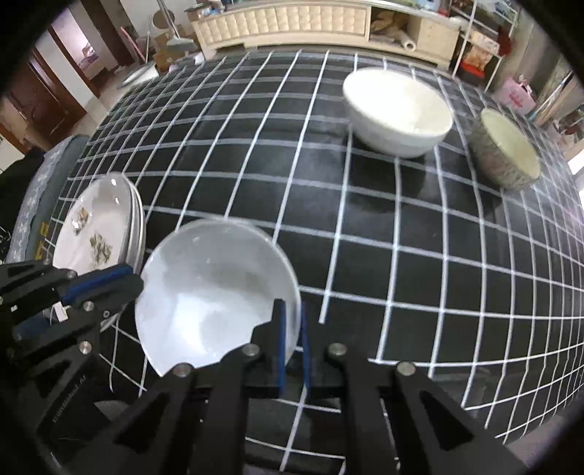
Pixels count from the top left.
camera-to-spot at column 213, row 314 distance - 6.2 inches
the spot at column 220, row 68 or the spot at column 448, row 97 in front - The spot at column 448, row 97
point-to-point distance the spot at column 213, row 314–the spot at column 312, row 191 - 5.3 inches
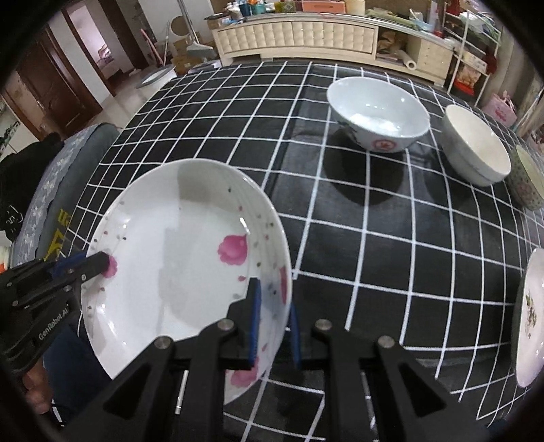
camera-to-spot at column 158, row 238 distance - 6.3 inches
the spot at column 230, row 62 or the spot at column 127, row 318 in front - The spot at column 127, row 318
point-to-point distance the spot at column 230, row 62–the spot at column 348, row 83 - 64.5 inches
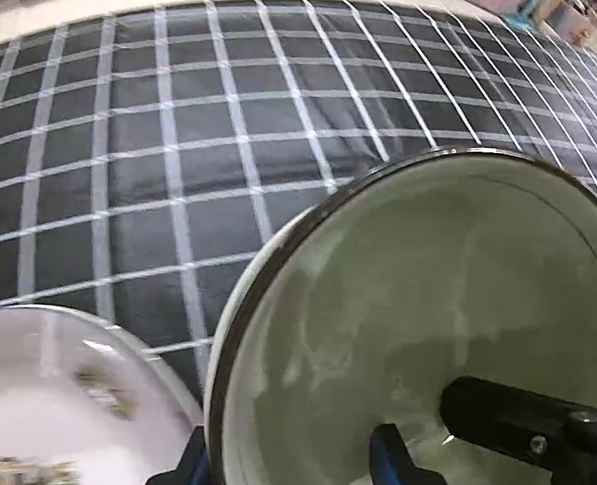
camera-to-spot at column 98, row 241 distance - 9.5 inches
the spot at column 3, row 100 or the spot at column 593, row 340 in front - The spot at column 593, row 340
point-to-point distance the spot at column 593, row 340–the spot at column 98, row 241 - 9.9 inches
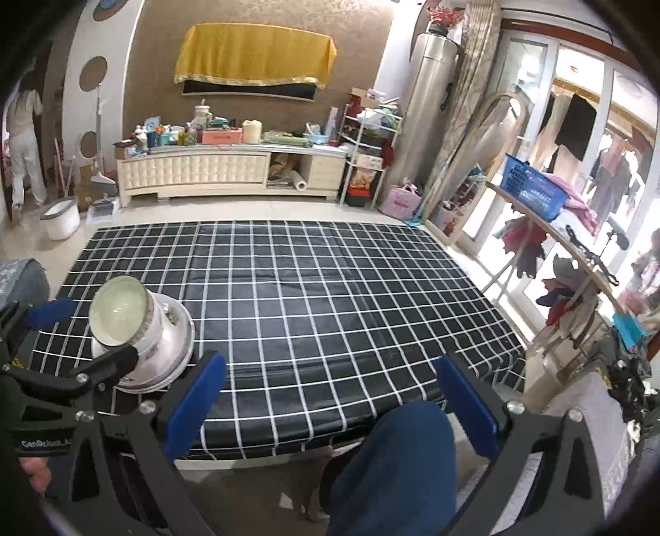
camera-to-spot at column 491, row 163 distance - 92.8 inches
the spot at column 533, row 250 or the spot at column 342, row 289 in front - The spot at column 342, row 289
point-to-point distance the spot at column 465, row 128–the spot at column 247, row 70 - 70.3 inches
